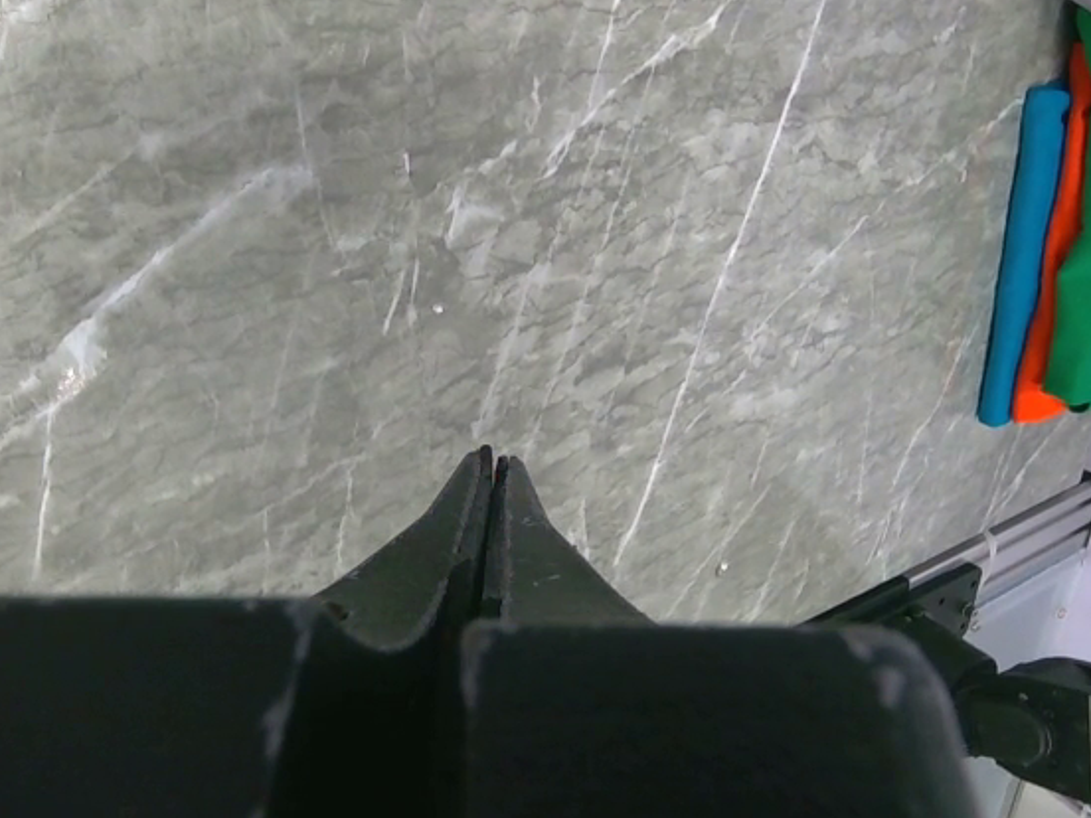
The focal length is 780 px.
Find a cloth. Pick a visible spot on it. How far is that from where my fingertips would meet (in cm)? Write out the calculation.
Where the fingertips would meet: at (498, 472), depth: about 14.9 cm
Cloth: at (1042, 127), depth: about 44.5 cm
Forward = object depth - fingertip depth = 44.5 - 14.9 = 29.6 cm
Right of the fingertips: about 30.5 cm
Down from the fingertips: about -16.5 cm
Distance = sqrt(forward^2 + right^2 + down^2) = sqrt(29.6^2 + 30.5^2 + (-16.5)^2) = 45.6 cm
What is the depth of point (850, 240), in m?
0.41
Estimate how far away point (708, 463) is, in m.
0.41
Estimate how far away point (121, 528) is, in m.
0.27
